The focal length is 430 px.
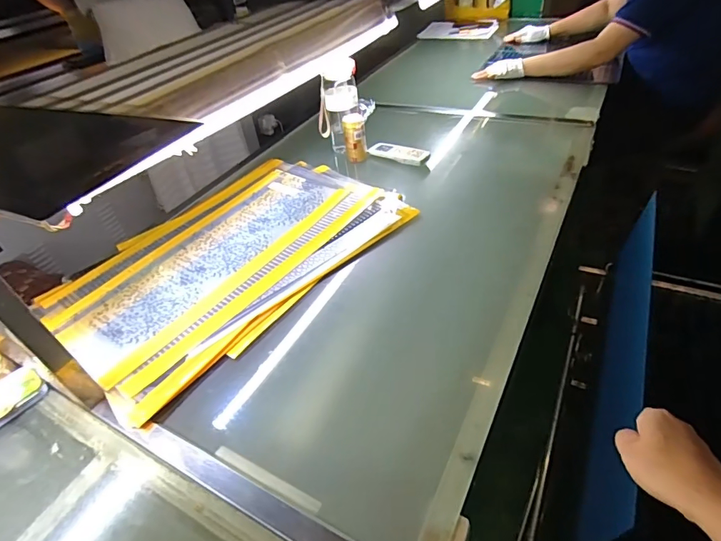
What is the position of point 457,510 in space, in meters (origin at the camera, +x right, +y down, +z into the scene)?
(0.103, 0.255, 0.454)

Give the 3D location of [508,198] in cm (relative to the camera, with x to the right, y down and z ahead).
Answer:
(30.3, -14.7, 87.3)

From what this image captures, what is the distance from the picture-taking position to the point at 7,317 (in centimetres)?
48.9

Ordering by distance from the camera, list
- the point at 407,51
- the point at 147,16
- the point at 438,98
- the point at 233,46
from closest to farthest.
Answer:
the point at 233,46
the point at 147,16
the point at 407,51
the point at 438,98

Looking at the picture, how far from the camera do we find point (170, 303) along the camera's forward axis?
726mm

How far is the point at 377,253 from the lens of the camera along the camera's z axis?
0.778 m

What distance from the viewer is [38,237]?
1.519 meters

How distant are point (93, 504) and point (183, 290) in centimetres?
34.7

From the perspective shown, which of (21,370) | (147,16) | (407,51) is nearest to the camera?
(21,370)

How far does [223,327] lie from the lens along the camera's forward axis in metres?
0.672

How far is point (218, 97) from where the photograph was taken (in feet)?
2.178

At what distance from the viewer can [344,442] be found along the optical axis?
0.549 metres

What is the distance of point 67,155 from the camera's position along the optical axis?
137.8cm

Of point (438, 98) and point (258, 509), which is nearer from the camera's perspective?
point (258, 509)

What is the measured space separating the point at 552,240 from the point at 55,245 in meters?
1.677

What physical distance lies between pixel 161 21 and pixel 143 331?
1.347 metres

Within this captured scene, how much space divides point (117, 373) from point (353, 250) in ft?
1.388

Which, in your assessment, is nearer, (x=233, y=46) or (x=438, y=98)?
(x=233, y=46)

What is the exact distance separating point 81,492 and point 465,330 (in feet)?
1.746

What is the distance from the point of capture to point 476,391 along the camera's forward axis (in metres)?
0.557

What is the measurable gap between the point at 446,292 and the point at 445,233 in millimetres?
149

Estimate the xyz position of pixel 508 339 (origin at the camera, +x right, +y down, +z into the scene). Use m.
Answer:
(0.210, 0.098, 0.607)

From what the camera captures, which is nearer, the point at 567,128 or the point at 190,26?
the point at 567,128
